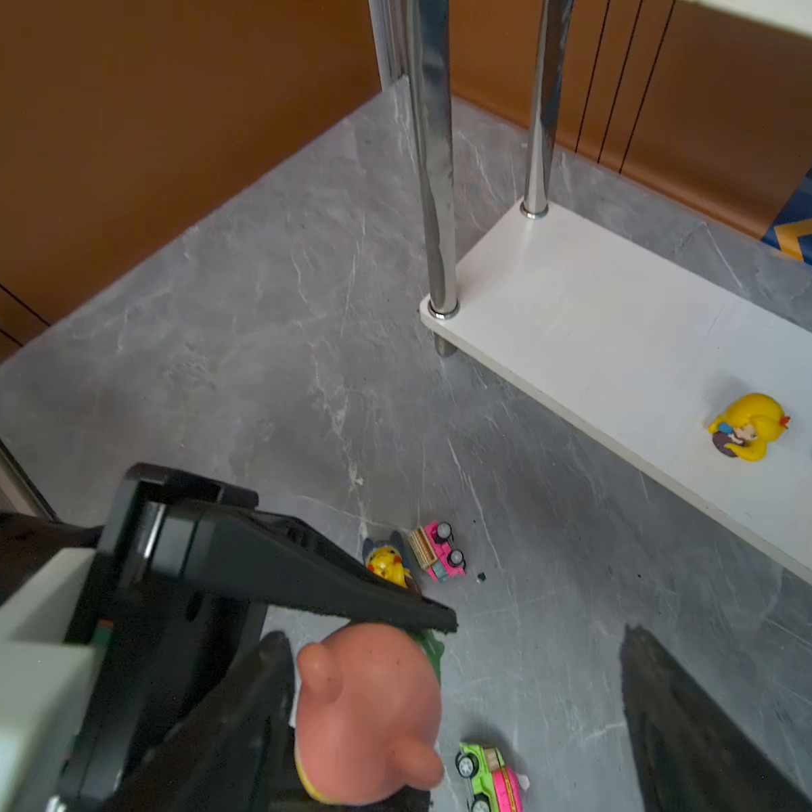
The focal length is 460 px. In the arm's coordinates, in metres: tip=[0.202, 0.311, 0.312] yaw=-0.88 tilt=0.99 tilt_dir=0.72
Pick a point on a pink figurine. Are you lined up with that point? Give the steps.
Pink figurine: at (369, 718)
Where the gripper would land if lowered straight down: (467, 667)
Offset right in the image ≈ -0.022 m
Offset up in the image ≈ -0.013 m
Image right, in the arm's axes = (cos(yaw), sin(yaw)) = (cos(-0.88), sin(-0.88)) = (0.637, -0.771)
Image up, in the arm's axes = (-sin(yaw), cos(yaw)) = (0.771, 0.637)
Move = offset right × image right + offset up × image up = -0.022 × (0.637, -0.771) + (-0.013) × (0.771, 0.637) = (-0.024, 0.009) m
Goal = tip + move = (0.202, 0.311) + (-0.024, 0.009) = (0.178, 0.320) m
Length of the move = √((-0.024)² + 0.009²) = 0.026 m
Lined up (within 0.02 m)? 0.026 ≥ 0.02, so no
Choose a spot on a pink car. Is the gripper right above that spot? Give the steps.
Pink car: at (438, 552)
Where the gripper would land if lowered straight down: (467, 667)
Offset right in the image ≈ -0.021 m
Offset up in the image ≈ 0.076 m
Image right, in the arm's axes = (cos(yaw), sin(yaw)) = (cos(-0.88), sin(-0.88)) = (0.637, -0.771)
Image up, in the arm's axes = (-sin(yaw), cos(yaw)) = (0.771, 0.637)
Move = offset right × image right + offset up × image up = -0.021 × (0.637, -0.771) + 0.076 × (0.771, 0.637) = (0.045, 0.065) m
Goal = tip + move = (0.202, 0.311) + (0.045, 0.065) = (0.247, 0.376) m
Length of the move = √(0.045² + 0.065²) = 0.079 m
Lined up (within 0.02 m)? 0.079 ≥ 0.02, so no
